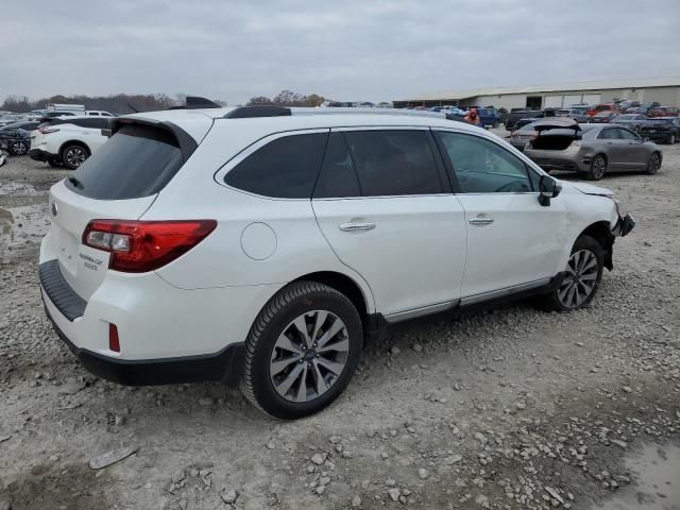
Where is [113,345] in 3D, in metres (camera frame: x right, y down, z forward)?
(-1.08, 0.43, 2.52)

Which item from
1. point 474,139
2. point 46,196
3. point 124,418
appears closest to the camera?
point 124,418

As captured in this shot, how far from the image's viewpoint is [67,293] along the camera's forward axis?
2938mm

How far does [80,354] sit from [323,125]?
1.82 m

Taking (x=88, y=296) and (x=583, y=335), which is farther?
(x=583, y=335)

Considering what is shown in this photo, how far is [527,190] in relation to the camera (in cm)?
420

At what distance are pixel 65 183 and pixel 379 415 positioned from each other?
241 centimetres

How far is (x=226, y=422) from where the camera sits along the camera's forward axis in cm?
313

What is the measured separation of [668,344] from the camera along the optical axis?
14.0 ft

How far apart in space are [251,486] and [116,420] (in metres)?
1.00

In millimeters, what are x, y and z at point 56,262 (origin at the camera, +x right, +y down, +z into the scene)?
(-1721, 48, 3225)

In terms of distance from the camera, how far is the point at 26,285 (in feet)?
17.4

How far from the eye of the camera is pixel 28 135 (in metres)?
20.2

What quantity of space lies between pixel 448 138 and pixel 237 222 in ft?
6.00

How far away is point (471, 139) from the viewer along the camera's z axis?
12.9ft

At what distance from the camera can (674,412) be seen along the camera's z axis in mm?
3359

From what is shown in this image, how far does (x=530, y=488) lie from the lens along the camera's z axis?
2666mm

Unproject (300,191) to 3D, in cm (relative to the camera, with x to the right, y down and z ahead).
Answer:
(-22, -35, 295)

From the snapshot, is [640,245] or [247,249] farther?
[640,245]

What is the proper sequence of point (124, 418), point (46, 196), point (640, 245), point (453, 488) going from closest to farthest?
1. point (453, 488)
2. point (124, 418)
3. point (640, 245)
4. point (46, 196)

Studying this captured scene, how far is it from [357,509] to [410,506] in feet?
0.84

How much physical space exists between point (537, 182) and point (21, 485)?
3.94m

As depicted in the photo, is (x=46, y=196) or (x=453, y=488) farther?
(x=46, y=196)
